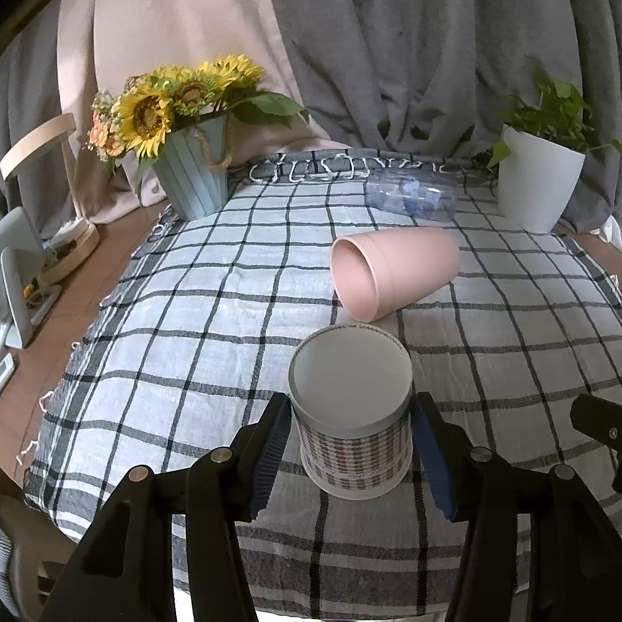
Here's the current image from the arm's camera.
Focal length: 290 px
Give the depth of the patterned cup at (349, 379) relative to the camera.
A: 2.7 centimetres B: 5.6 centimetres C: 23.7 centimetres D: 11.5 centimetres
D

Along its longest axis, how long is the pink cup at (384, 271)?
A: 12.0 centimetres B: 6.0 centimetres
A

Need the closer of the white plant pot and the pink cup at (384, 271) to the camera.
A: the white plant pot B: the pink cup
B

